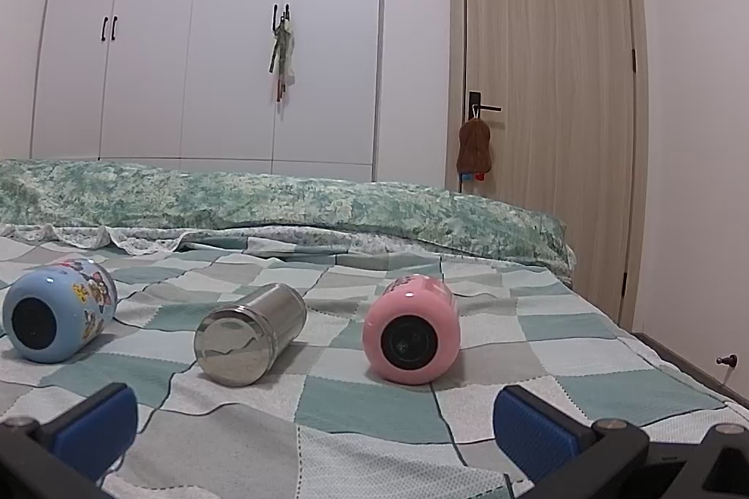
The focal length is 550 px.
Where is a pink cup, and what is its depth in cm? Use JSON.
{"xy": [411, 324], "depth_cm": 43.1}
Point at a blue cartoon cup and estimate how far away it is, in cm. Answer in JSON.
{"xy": [56, 307], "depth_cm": 42.2}
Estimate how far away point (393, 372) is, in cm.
43.8
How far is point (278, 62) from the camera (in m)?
2.248
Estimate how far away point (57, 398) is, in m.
0.340
